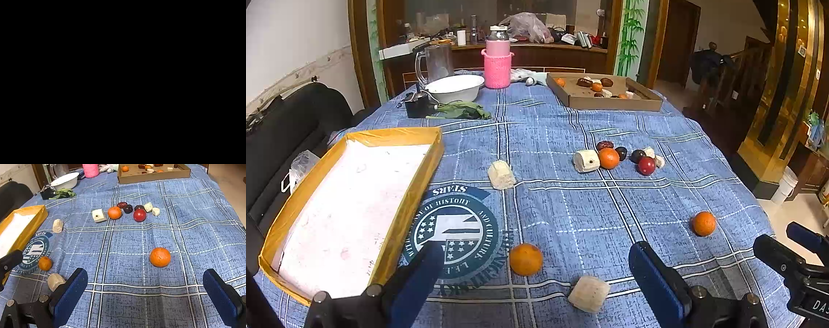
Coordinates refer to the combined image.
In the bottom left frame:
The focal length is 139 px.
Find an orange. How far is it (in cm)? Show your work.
Pixel: (160, 256)
Opposite edges: (149, 257), (171, 257)
Apparent size = 171 - 149 = 22 px
Physical size ~ 3.6 cm
Distance from the camera = focal length * physical size / apparent size = 139 * 3.6 / 22 = 22.7 cm
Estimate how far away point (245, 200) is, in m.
1.768
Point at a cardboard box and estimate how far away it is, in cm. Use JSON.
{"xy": [154, 174], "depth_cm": 50.7}
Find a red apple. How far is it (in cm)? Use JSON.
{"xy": [140, 215], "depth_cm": 32.3}
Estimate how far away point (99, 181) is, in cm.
57.4
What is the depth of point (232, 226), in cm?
27.6
